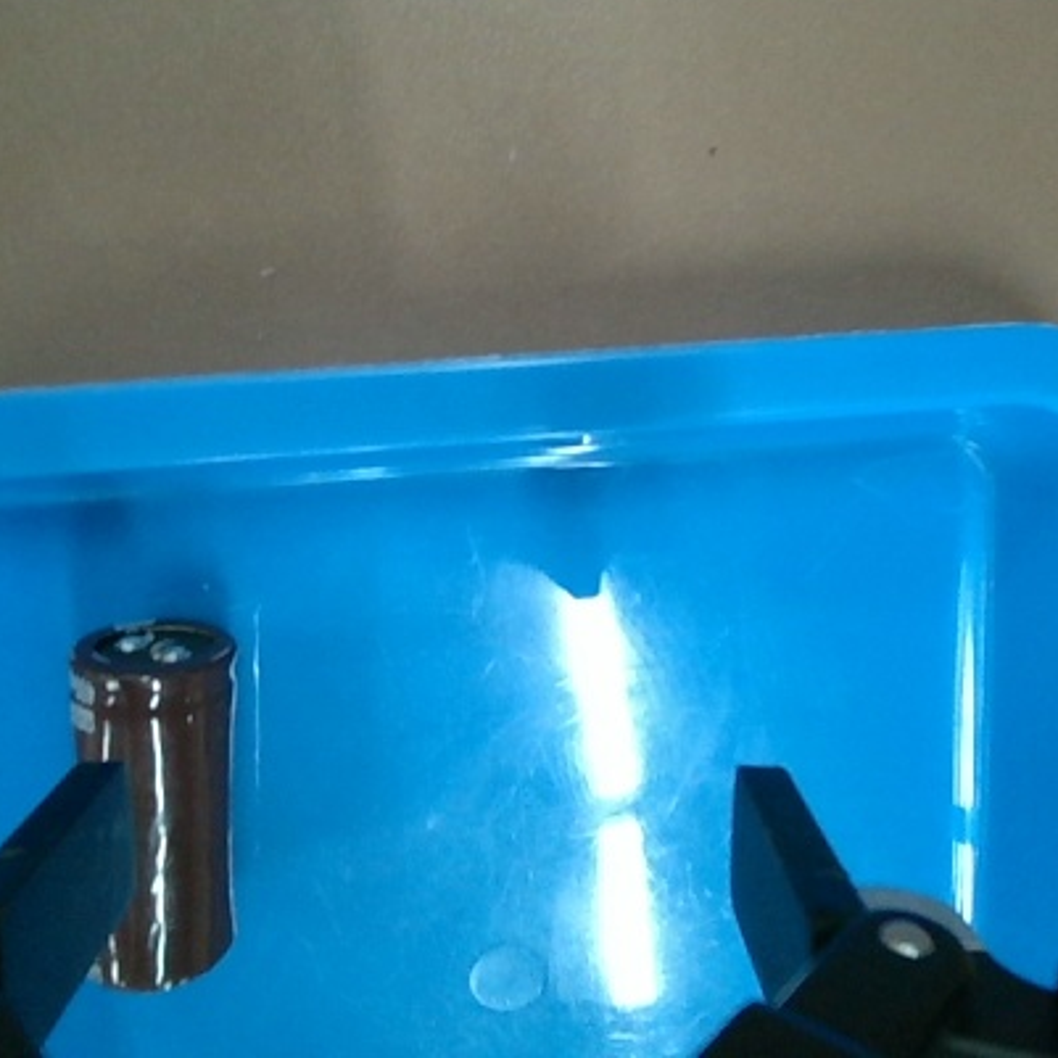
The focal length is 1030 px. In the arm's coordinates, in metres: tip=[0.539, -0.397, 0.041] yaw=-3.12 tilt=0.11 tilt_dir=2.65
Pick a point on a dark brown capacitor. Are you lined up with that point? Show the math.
Dark brown capacitor: at (151, 682)
Going straight down, the gripper lands at: (424, 707)
Gap right in the image ~ -0.048 m
Gap up in the image ~ 0.018 m
Image right, in the arm's axes = (cos(yaw), sin(yaw)) = (cos(-3.12), sin(-3.12)) = (-1.000, -0.022)
Image up, in the arm's axes = (-sin(yaw), cos(yaw)) = (0.022, -1.000)
Move = gap right * image right + gap up * image up = -0.048 * (-1.000, -0.022) + 0.018 * (0.022, -1.000) = (0.048, -0.017) m
New position = tip + move = (0.539, -0.397) + (0.048, -0.017) = (0.587, -0.414) m
Distance to move = sqrt(0.048**2 + (-0.017)**2) = 0.051 m
Lined up (within 0.02 m)? 0.051 >= 0.02, so no
